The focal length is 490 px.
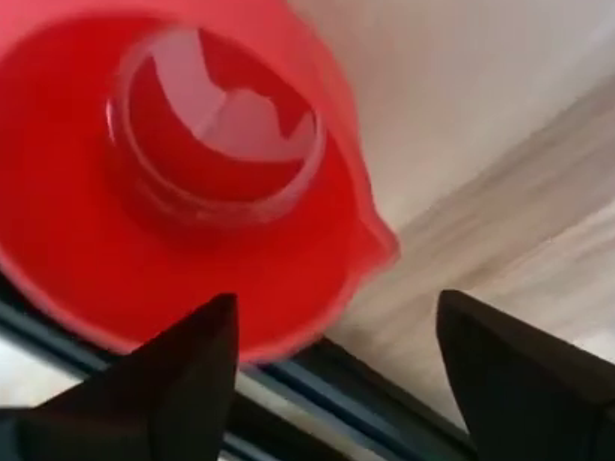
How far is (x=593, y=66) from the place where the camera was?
0.123 metres

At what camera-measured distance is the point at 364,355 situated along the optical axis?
0.623 ft

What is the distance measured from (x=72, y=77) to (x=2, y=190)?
0.104 ft

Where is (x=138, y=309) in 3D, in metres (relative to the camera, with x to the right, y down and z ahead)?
(-0.045, 0.021, 0.127)

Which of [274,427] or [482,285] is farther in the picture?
[274,427]

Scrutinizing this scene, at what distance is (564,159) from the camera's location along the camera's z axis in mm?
137

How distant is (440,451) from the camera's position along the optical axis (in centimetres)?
19.5

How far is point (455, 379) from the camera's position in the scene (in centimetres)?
9.7

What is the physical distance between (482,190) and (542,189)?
1.7cm

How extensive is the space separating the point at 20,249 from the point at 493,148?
4.94 inches

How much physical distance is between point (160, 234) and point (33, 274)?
0.124 ft

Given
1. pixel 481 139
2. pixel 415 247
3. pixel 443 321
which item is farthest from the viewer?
pixel 415 247

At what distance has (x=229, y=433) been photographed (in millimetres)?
200

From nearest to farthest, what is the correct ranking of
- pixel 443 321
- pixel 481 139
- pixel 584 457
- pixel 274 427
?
pixel 584 457, pixel 443 321, pixel 481 139, pixel 274 427

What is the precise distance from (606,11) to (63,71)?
5.05 inches

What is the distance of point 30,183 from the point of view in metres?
0.115

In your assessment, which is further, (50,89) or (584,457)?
(50,89)

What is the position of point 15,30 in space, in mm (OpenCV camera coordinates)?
(-49, -34, 79)

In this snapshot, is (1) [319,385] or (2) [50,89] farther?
(1) [319,385]

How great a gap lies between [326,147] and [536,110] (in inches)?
2.22

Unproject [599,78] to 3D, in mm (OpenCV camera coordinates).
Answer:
(74, -38, 124)

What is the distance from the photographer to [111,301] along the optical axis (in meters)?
0.125

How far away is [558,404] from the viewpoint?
0.218 feet
